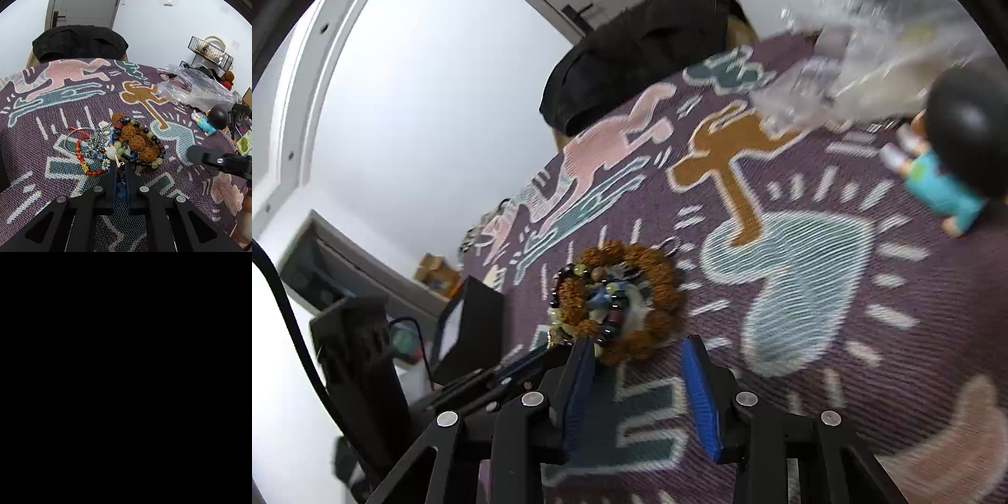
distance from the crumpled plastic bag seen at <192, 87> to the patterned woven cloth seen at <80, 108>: 29cm
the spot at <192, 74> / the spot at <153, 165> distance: 39cm
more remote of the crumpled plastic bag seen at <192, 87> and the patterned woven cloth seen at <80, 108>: the crumpled plastic bag
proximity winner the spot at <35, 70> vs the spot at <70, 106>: the spot at <70, 106>
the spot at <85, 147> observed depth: 16cm
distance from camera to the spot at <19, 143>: 13cm
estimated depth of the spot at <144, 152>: 12cm
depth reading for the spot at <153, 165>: 12cm
